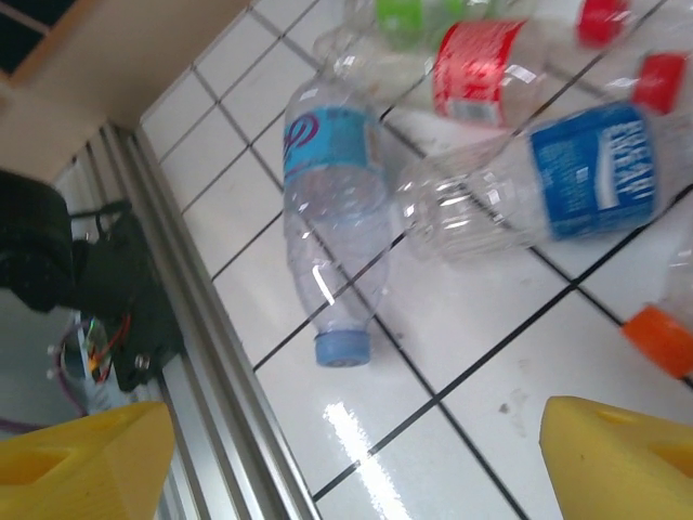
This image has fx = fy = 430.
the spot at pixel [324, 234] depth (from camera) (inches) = 10
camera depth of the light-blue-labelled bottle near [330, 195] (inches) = 10
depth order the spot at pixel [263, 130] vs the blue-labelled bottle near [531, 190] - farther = spot at pixel [263, 130]
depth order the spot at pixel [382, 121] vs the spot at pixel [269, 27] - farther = spot at pixel [269, 27]
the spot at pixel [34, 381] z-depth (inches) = 18
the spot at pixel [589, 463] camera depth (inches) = 3
